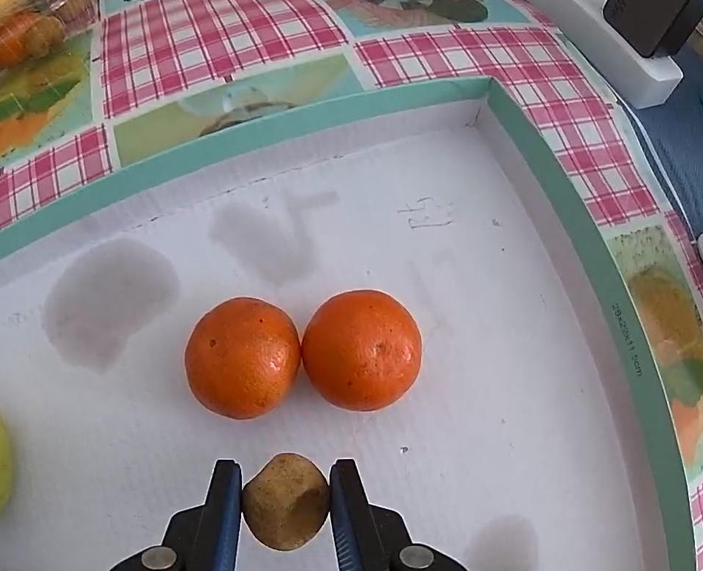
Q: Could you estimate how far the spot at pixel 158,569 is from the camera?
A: ~0.061 m
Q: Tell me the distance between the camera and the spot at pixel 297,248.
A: ~0.162 m
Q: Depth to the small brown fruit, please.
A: ~0.101 m
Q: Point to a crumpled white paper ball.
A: No crumpled white paper ball in this image
